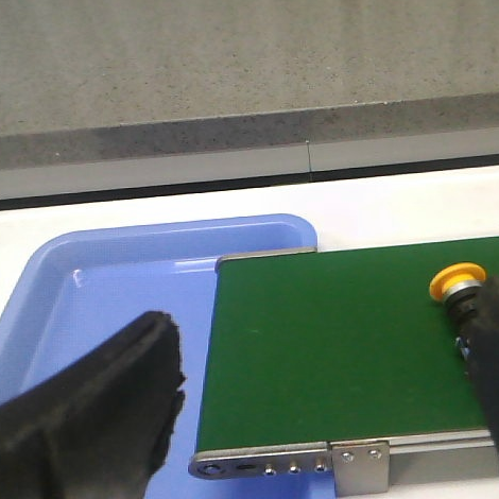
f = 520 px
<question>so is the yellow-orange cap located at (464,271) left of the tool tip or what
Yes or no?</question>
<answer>no</answer>
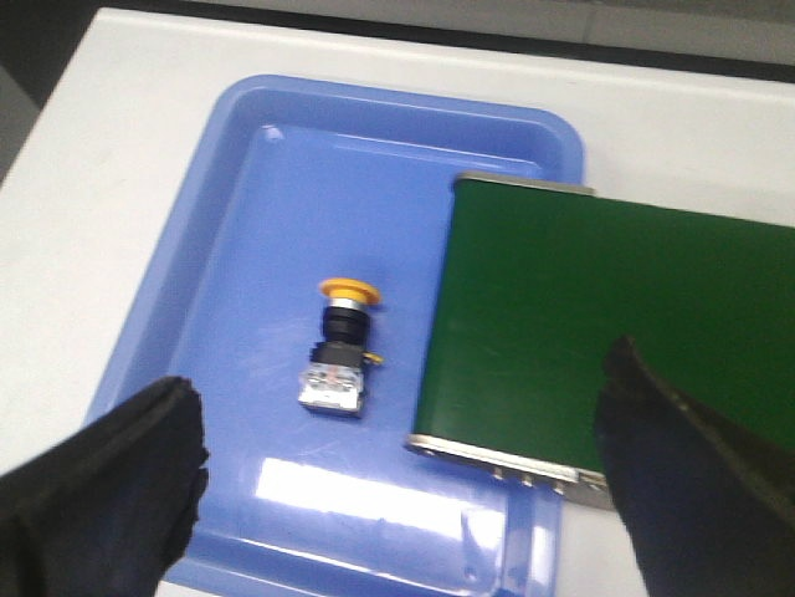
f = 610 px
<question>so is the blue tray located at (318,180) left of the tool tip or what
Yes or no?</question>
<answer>yes</answer>
